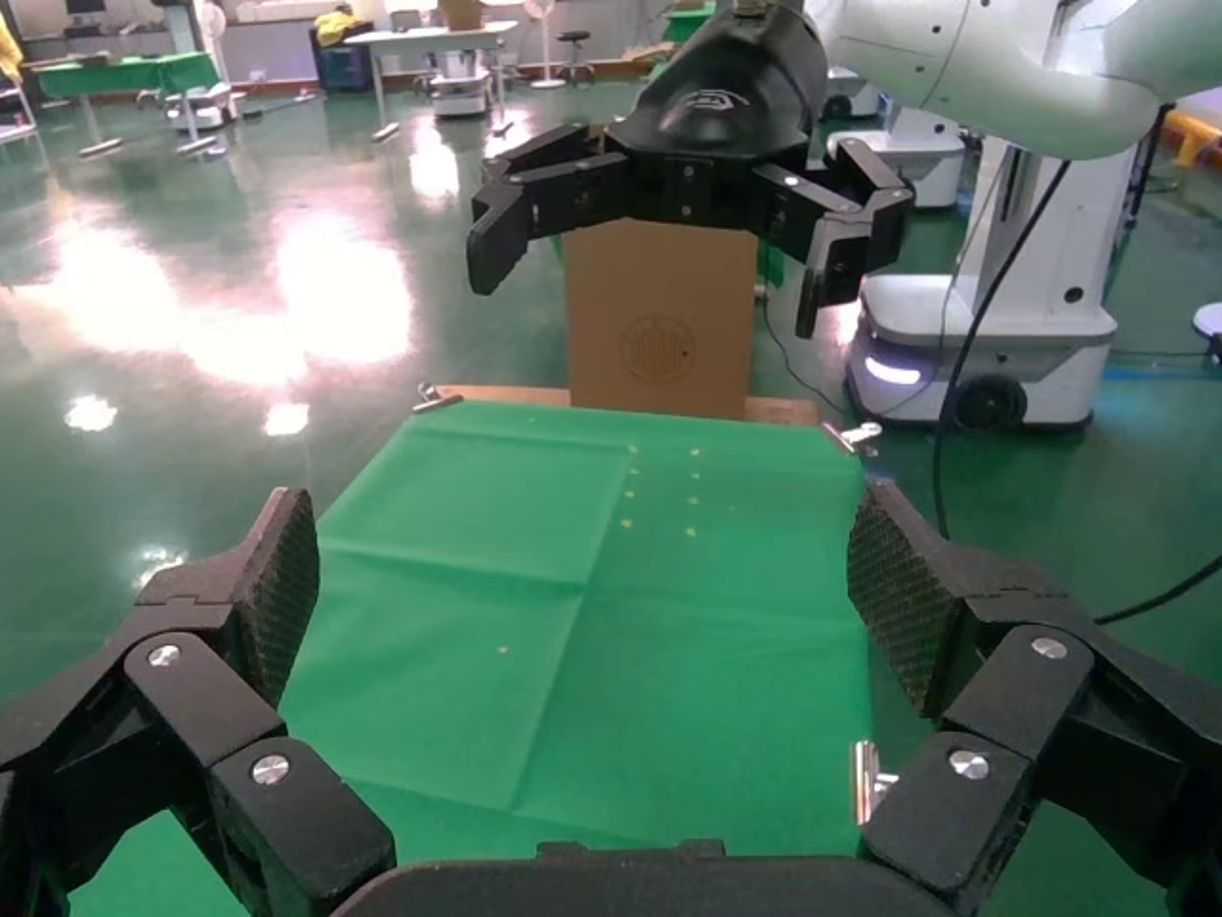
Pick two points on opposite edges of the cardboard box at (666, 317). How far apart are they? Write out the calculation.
True size: about 43.1 cm
Edges: (568, 311), (753, 324)
Apparent size = sqrt((753 - 568)^2 + (324 - 311)^2) = 185 px
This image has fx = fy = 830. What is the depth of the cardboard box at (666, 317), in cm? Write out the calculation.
Distance from the camera = focal length * true size / apparent size = 830 * 43.1 / 185 = 193.4 cm
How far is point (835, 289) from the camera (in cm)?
27.2
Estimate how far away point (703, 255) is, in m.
1.842
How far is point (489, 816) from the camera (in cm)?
62.3
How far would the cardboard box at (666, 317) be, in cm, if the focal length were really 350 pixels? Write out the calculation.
Distance from the camera = focal length * true size / apparent size = 350 * 43.1 / 185 = 81.5 cm
